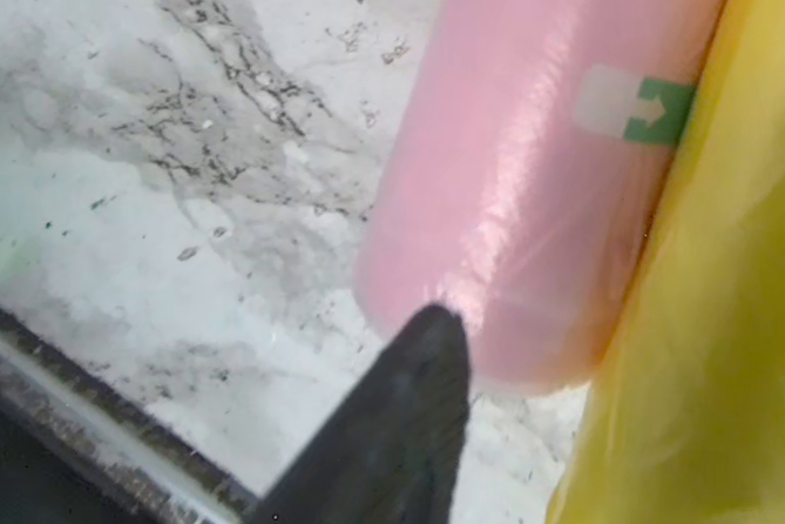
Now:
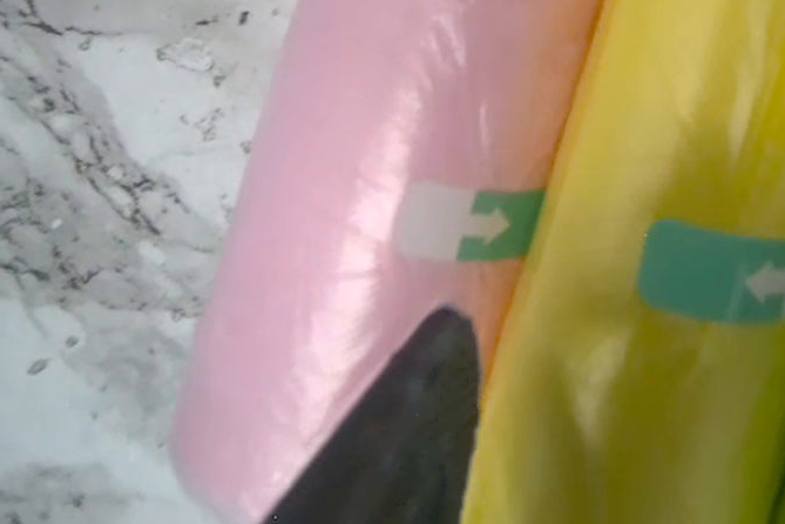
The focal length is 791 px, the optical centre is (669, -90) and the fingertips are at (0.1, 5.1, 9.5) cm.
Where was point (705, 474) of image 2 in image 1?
out of view
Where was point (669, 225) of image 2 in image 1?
out of view
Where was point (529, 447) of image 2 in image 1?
[695, 291]
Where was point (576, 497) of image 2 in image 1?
[741, 330]
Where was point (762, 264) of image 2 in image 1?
out of view
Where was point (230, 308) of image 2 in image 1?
[416, 177]
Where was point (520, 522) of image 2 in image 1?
[686, 349]
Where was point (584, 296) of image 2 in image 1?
[750, 164]
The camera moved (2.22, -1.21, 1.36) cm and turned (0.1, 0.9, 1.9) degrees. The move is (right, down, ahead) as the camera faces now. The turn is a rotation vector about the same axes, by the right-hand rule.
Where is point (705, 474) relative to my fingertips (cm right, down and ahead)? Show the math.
Same point in image 1: out of view, so can't triangulate
Estimated depth ~ 10.0 cm
Right of the camera ~ 0.5 cm
Down from the camera ~ 6.7 cm
From the fingertips = (right, down, depth) - fingertips = (0.5, 6.7, 10.0) - (0.1, 5.1, 9.5) = (0.4, 1.6, 0.5) cm
Would closing now pinch that exact spot? maybe
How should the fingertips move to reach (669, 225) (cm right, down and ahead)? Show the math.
Same point in image 1: out of view, so can't triangulate
Estimated depth ~ 10.0 cm
Right of the camera ~ 0.0 cm
Down from the camera ~ 3.7 cm
From the fingertips = (right, down, depth) - fingertips = (0.0, 3.7, 10.0) - (0.1, 5.1, 9.5) = (-0.1, -1.4, 0.5) cm
Would closing now pinch that exact spot? maybe
